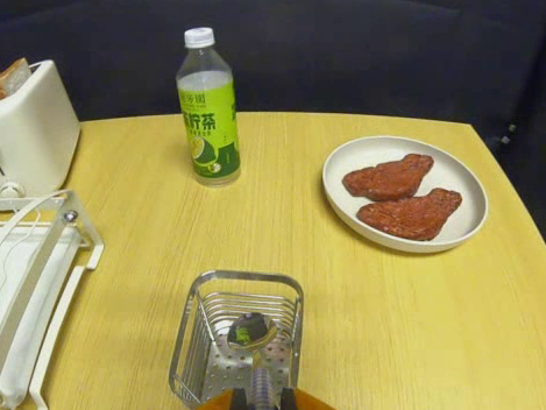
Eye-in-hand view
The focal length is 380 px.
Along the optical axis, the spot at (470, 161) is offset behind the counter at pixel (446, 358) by 9.0 inches.
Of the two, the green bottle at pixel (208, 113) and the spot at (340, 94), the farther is the spot at (340, 94).
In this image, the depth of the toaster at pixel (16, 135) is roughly 15.3 inches.
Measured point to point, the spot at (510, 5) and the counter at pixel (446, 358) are 28.3 inches apart.
